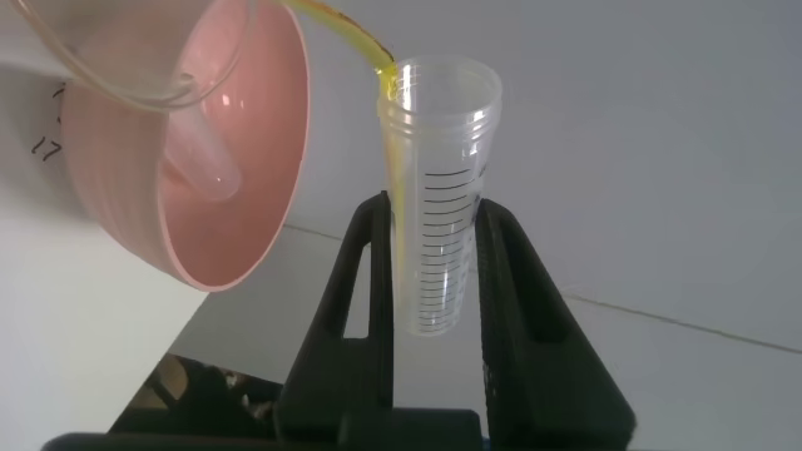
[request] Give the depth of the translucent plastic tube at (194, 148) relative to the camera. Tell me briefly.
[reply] Roughly 237 mm from the viewpoint.
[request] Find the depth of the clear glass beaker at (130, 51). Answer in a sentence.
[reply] The clear glass beaker at (130, 51) sits about 143 mm away.
